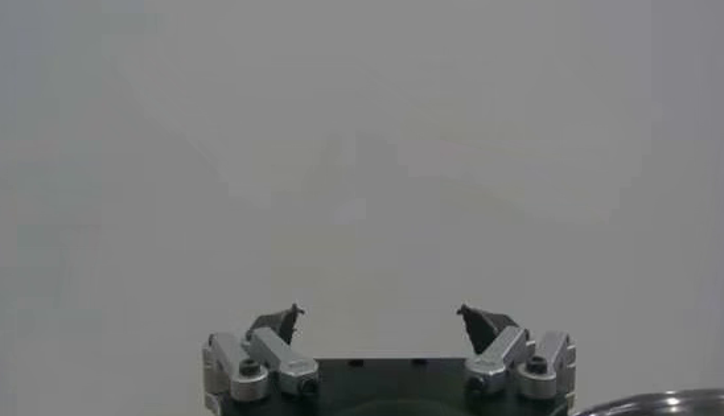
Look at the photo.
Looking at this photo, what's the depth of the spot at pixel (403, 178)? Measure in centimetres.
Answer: ~58.3cm
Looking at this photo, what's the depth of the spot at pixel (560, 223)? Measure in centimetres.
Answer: ~60.4cm
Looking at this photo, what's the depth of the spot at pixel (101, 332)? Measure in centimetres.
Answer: ~57.4cm
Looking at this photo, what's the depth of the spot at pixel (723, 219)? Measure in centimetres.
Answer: ~62.0cm
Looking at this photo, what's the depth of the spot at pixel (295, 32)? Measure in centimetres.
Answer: ~56.9cm
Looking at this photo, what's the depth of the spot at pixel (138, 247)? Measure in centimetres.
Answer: ~57.1cm
